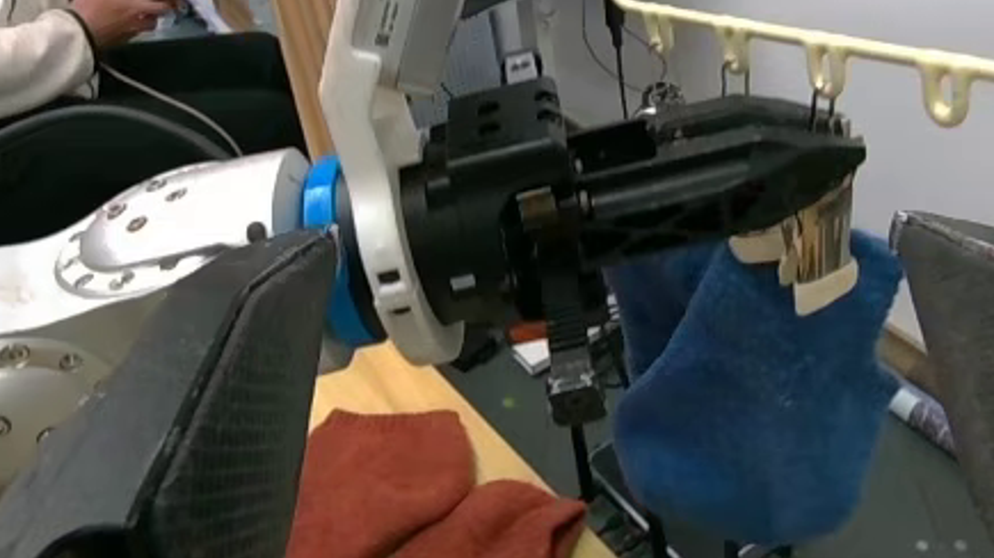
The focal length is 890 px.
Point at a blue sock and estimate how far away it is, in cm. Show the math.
Position in the image: (752, 412)
Edges: (623, 398), (894, 386)
Span in the image = √((894 - 623)² + (398 - 386)²) = 271 px
Physical span ≈ 8.9 cm
Depth = focal length · physical span / span in the image = 890 · 8.9 / 271 = 29.2 cm
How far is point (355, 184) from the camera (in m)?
0.22
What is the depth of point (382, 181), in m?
0.22
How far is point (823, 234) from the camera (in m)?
0.24
